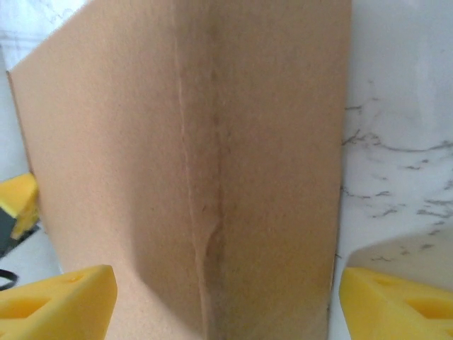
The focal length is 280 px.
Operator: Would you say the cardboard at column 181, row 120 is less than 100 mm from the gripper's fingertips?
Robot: Yes.
